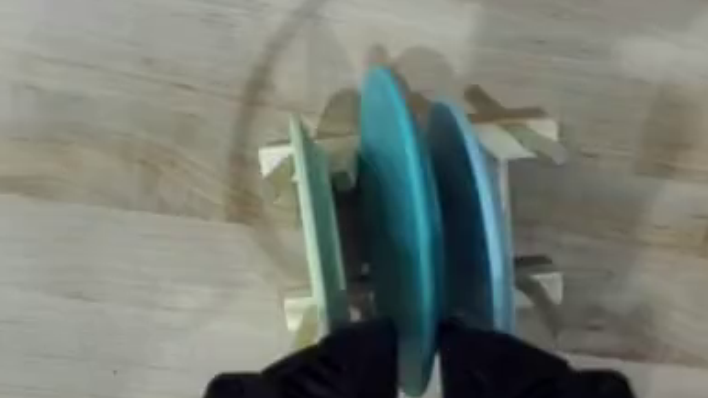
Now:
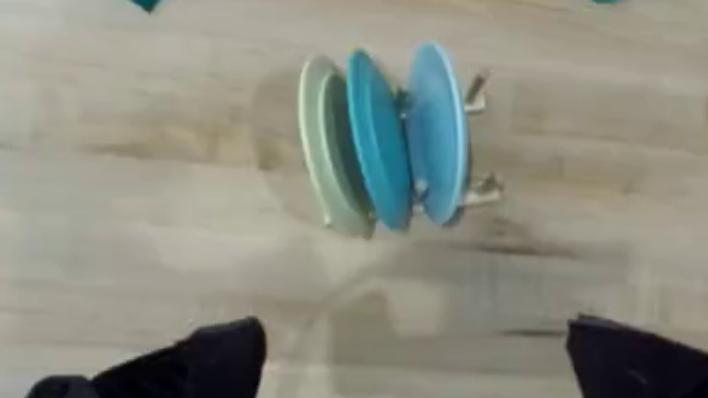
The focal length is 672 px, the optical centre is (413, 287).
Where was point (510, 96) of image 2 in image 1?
[646, 113]
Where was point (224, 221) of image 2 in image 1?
[176, 296]
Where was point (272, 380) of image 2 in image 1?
out of view
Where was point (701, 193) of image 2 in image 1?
out of view
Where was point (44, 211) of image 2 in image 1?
out of view
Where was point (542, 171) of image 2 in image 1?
[675, 239]
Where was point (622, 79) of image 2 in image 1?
out of view
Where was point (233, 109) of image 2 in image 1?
[181, 122]
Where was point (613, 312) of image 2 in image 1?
out of view
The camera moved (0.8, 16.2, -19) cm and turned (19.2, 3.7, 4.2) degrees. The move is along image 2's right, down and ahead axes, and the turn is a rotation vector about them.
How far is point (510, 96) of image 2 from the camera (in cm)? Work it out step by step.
In image 1: (646, 113)
Lens distortion: small
With the camera's turn undone = (646, 113) rotated by (-19.2, -3.7, -4.2) degrees = (587, 329)
Parallax in y = 329 - 96 = 233 px
Pixels from centre = 329 - 287 = 42 px
Depth = (focal length × move down - pixels from centre × move ahead) / parallax = (672 × 16.2 - 42 × (-19)) / 233 = (10886.4 - (-798)) / 233 = 11684.4 / 233 = 50.1 cm
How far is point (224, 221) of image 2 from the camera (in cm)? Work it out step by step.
In image 1: (176, 296)
Lens distortion: small
With the camera's turn undone = (176, 296) rotated by (-19.2, -3.7, -4.2) degrees = (117, 556)
Parallax in y = 556 - 221 = 335 px
Pixels from centre = 556 - 287 = 269 px
Depth = (focal length × move down - pixels from centre × move ahead) / parallax = (672 × 16.2 - 269 × (-19)) / 335 = (10886.4 - (-5111)) / 335 = 15997.4 / 335 = 47.8 cm
